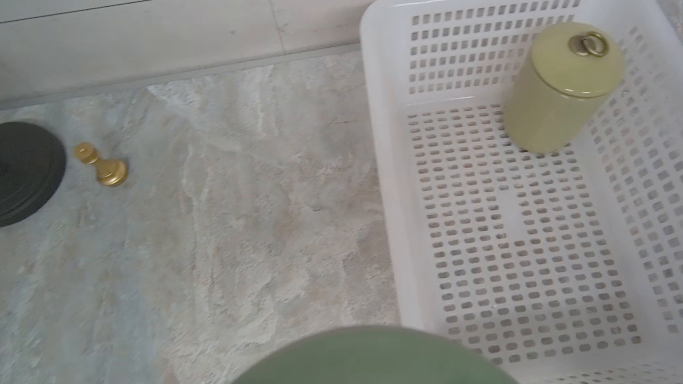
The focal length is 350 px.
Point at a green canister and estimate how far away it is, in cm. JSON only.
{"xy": [572, 71], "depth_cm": 29.0}
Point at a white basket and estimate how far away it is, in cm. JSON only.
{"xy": [603, 262], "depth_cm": 32.8}
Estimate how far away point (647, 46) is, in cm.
30.4
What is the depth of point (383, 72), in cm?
28.8
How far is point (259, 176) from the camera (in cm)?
36.0
